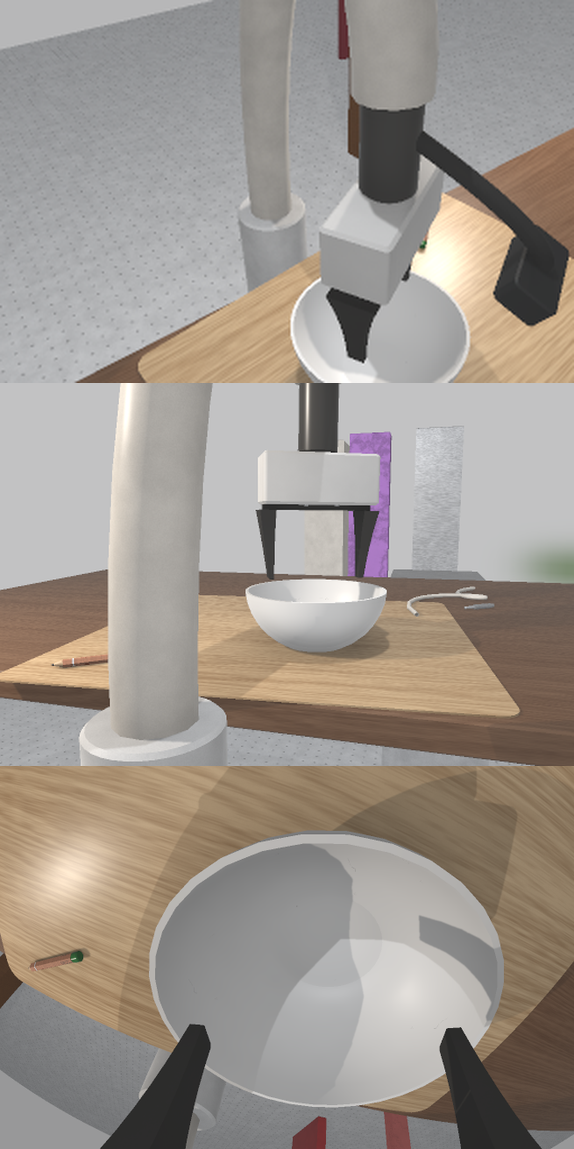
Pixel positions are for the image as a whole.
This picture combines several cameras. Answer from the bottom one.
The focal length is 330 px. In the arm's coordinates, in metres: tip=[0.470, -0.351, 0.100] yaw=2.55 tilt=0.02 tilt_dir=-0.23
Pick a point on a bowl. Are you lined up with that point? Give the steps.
Bowl: at (326, 966)
Spot straight below the gripper: (328, 942)
Error right in the picture: about 0.000 m
Error up in the picture: about -0.017 m
Picture right, in the arm's axes = (cos(yaw), sin(yaw)) = (cos(2.55), sin(2.55)) = (-0.830, 0.558)
Picture up, in the arm's axes = (-sin(yaw), cos(yaw)) = (-0.558, -0.830)
Move = error right * picture right + error up * picture up = 0.000 * (-0.830, 0.558) + (-0.017) * (-0.558, -0.830) = (0.009, 0.014) m
Goal = tip + move = (0.470, -0.351) + (0.009, 0.014) = (0.479, -0.337) m
Length of the move = sqrt(0.009^2 + 0.014^2) = 0.017 m
Lined up (within 0.02 m)? 0.017 < 0.02, so yes
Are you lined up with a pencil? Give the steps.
Pencil: at (57, 962)
Spot straight below the gripper: (328, 942)
Error right in the picture: about -0.215 m
Error up in the picture: about -0.023 m
Picture right, in the arm's axes = (cos(yaw), sin(yaw)) = (cos(2.55), sin(2.55)) = (-0.830, 0.558)
Picture up, in the arm's axes = (-sin(yaw), cos(yaw)) = (-0.558, -0.830)
Move = error right * picture right + error up * picture up = -0.215 * (-0.830, 0.558) + (-0.023) * (-0.558, -0.830) = (0.191, -0.101) m
Goal = tip + move = (0.470, -0.351) + (0.191, -0.101) = (0.661, -0.452) m
Length of the move = sqrt(0.191^2 + (-0.101)^2) = 0.216 m
Lined up (within 0.02 m)? 0.216 >= 0.02, so no
